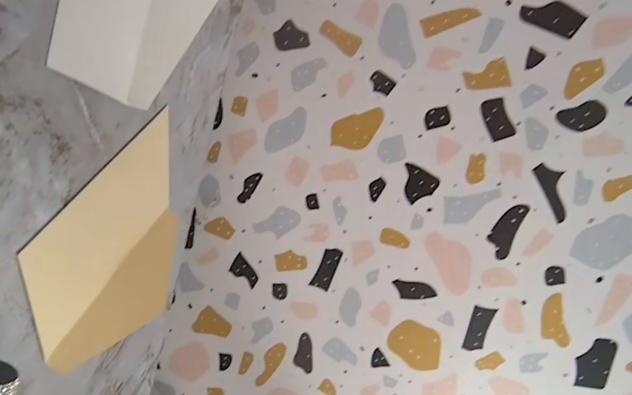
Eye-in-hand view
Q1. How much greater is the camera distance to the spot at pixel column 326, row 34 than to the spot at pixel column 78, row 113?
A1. 12.4 in.

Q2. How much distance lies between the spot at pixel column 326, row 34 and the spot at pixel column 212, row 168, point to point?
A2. 7.7 in.

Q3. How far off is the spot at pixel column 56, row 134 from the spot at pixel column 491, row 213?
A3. 19.3 in.

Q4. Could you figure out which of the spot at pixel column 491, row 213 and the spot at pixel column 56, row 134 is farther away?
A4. The spot at pixel column 491, row 213.

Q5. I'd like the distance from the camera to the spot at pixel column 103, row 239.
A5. 17.1 in.

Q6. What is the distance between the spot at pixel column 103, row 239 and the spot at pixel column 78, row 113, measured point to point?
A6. 4.5 in.

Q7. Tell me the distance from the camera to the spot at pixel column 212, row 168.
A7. 27.4 in.

